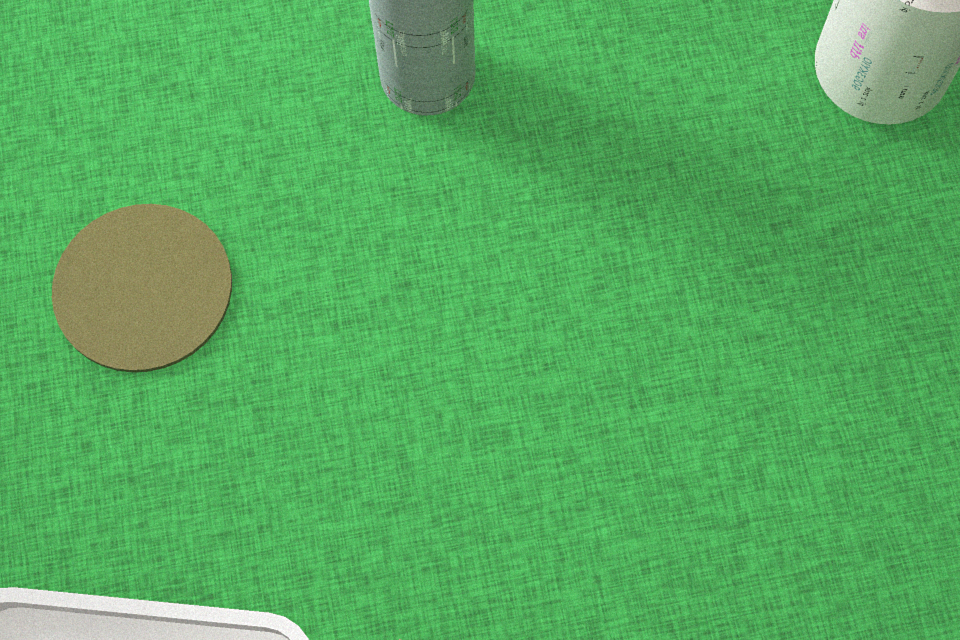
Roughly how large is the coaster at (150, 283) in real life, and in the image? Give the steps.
Real size: about 9.4 cm
Endpoints: (57, 321), (225, 254)
Apparent size = sqrt((225 - 57)^2 + (321 - 254)^2) = 181 px
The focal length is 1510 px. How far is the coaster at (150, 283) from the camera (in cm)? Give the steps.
Distance from the camera = focal length * real size / apparent size = 1510 * 9.4 / 181 = 78.4 cm
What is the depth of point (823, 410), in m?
0.772
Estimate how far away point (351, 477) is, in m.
0.763
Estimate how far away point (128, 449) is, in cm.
76.9
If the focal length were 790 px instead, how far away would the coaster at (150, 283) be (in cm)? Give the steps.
Distance from the camera = focal length * real size / apparent size = 790 * 9.4 / 181 = 41.0 cm
